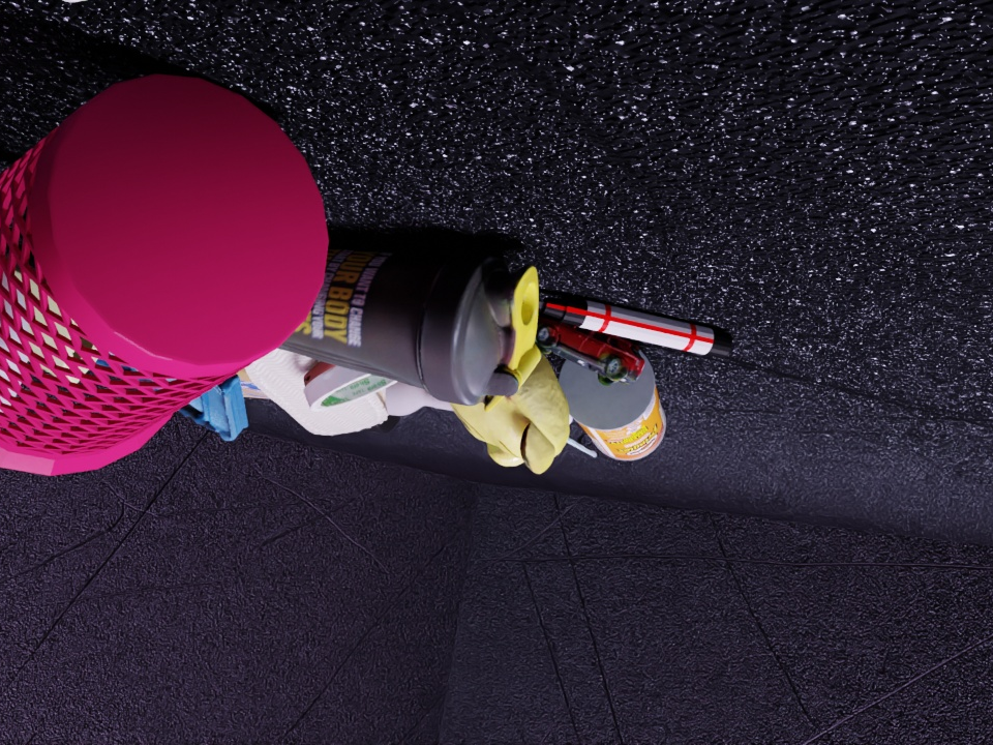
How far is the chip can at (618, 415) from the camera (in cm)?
84.8
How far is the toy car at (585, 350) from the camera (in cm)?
72.3
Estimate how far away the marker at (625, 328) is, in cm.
65.9
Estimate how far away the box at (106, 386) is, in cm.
86.6
